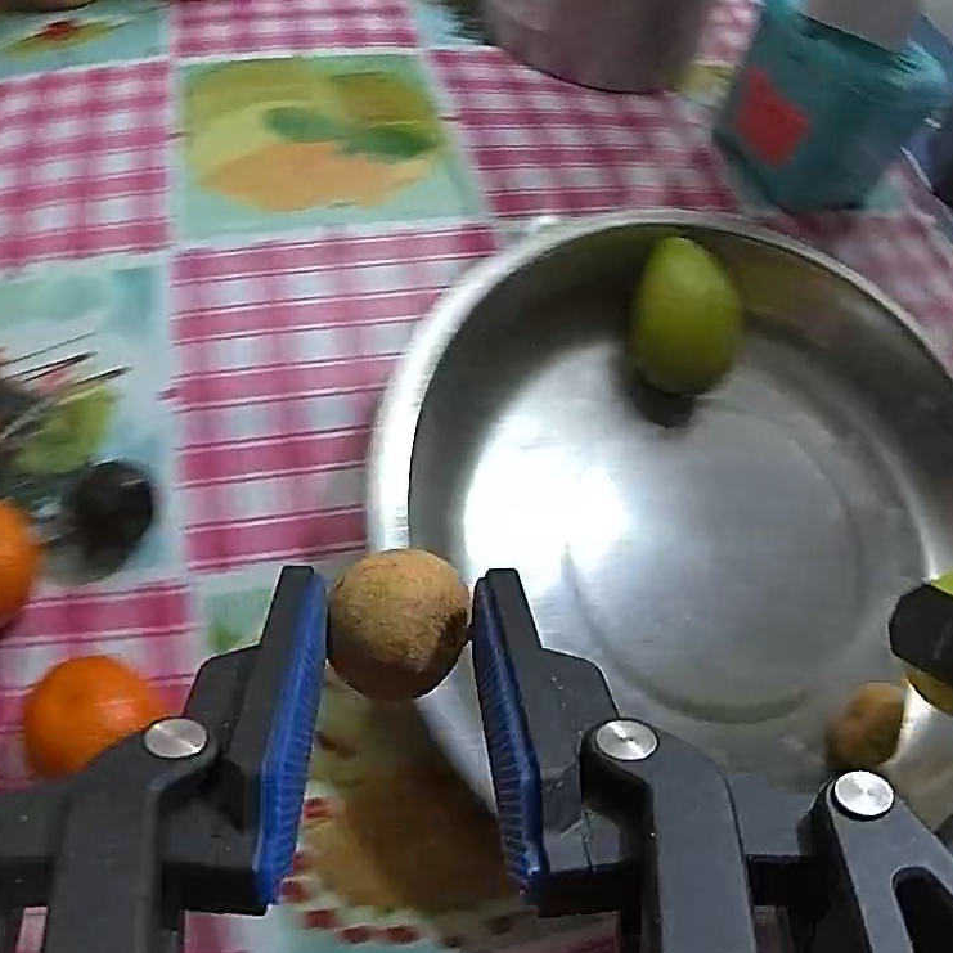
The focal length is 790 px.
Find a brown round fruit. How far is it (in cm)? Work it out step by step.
Location: (396, 624)
Opposite edges: (399, 549), (399, 701)
Size in pixels = 701 - 549 = 152 px
True size ~ 2.5 cm
Depth = focal length * true size / size in pixels = 790 * 2.5 / 152 = 13.0 cm
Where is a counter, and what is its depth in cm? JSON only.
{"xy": [43, 158], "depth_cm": 30.2}
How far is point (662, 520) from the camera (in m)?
0.24
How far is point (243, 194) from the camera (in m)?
0.30
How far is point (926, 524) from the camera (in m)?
0.24
